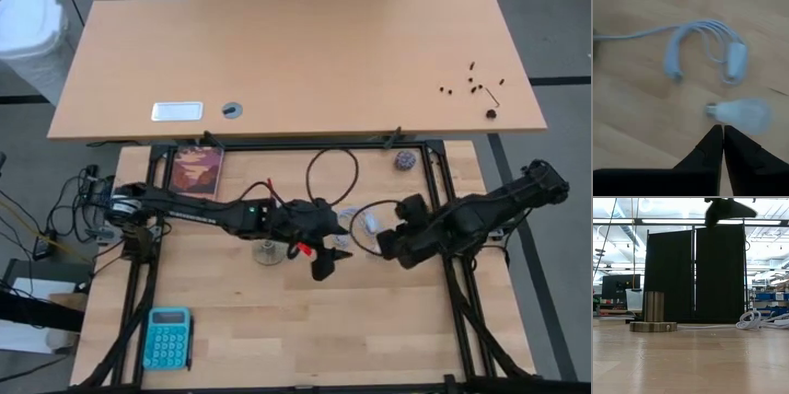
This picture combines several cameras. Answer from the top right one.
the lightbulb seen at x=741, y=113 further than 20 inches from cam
No.
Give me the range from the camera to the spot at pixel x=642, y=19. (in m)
0.359 metres.
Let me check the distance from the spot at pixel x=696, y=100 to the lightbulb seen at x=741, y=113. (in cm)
8.4 centimetres.
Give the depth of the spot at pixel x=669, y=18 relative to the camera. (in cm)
34.7 centimetres.
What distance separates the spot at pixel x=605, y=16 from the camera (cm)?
37.7 centimetres.
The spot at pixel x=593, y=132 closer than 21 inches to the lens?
Yes.
